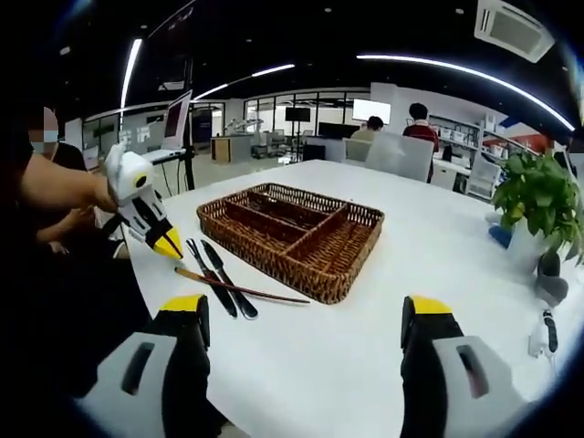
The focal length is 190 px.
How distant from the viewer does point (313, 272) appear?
23.6 cm

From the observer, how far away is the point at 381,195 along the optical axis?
0.668 metres

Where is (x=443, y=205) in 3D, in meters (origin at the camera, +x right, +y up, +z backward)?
(0.569, 0.028, -0.623)

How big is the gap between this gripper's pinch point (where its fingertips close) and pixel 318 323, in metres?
0.121

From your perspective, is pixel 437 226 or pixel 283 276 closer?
pixel 283 276

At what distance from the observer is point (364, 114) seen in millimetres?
2657

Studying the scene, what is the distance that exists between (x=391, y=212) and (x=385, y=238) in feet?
0.558

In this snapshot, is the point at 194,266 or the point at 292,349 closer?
the point at 292,349

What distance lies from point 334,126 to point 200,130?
13.776 ft

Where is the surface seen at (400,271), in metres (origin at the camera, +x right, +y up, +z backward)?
(0.175, -0.105, -0.303)

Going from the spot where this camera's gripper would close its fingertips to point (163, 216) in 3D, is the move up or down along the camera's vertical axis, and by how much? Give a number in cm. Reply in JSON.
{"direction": "up", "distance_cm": 4.9}

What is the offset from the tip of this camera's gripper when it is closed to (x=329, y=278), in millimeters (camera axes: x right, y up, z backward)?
(23, -26, -98)

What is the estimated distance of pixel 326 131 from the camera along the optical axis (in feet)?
16.025

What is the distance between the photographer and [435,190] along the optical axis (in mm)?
825

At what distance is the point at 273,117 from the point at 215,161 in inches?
86.84

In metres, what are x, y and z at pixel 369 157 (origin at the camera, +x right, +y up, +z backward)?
(0.455, 0.377, -1.224)

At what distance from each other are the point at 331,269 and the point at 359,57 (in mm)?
4185

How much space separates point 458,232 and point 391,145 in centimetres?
84.8

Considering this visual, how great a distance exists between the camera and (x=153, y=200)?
0.250 m

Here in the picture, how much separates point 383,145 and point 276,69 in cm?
421.5

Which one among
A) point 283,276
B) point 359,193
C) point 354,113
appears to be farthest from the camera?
point 354,113

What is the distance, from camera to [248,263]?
31.2 cm

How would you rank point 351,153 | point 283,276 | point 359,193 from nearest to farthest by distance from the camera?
point 283,276, point 359,193, point 351,153

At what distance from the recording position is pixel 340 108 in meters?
5.061

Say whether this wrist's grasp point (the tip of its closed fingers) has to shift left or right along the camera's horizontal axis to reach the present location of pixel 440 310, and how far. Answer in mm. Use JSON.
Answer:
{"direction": "right", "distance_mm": 63}

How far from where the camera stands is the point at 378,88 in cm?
420.5

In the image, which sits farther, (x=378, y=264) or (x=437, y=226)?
(x=437, y=226)
